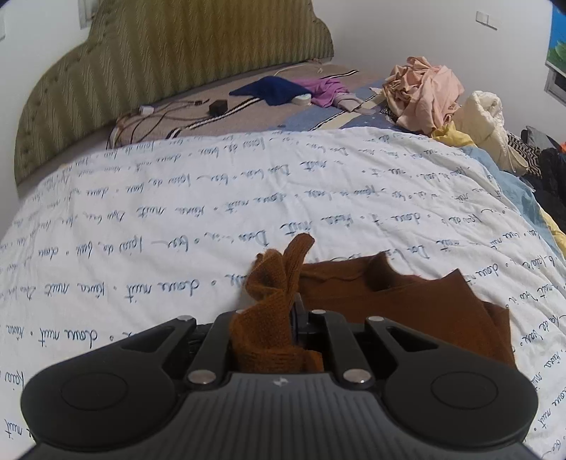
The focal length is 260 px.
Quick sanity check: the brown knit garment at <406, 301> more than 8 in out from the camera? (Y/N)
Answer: Y.
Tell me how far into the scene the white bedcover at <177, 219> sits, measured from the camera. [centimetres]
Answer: 35.4 cm.
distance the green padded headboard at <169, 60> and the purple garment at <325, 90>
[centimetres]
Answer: 61.1 cm.
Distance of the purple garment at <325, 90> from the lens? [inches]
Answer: 34.2 in.
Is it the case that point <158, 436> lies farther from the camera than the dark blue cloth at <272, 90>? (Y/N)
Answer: N.
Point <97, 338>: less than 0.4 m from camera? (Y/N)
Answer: Y.
